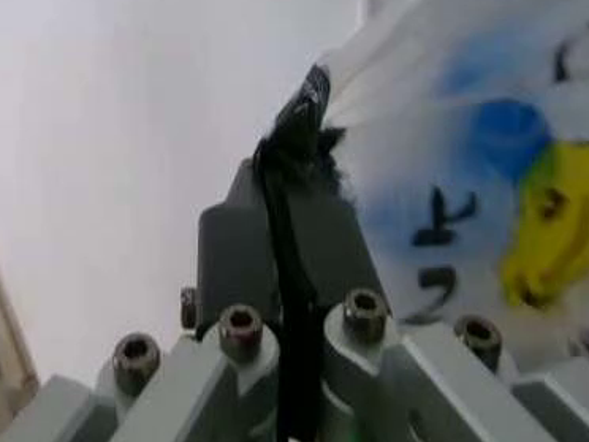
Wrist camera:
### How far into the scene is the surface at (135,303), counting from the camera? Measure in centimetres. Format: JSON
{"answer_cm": 65.6}

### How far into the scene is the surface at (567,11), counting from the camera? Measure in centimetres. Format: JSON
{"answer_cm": 33.4}

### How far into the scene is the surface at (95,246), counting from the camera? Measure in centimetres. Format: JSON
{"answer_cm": 67.8}

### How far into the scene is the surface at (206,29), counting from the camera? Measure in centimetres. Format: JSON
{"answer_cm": 50.8}

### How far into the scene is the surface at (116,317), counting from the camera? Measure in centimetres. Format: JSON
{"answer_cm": 68.2}

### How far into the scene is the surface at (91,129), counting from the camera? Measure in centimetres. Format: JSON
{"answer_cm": 63.4}

